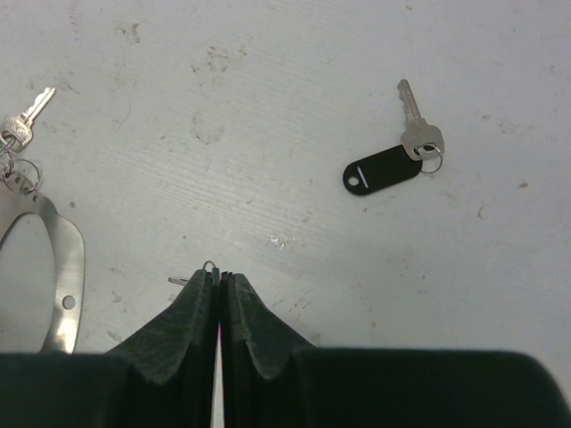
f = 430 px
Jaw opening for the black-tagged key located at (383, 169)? about 0.8 in
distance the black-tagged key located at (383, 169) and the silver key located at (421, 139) about 1.2 in
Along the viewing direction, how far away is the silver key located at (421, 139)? about 10.2 in
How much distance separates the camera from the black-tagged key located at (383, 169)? about 10.2 in
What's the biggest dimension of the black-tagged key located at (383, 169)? about 1.7 in
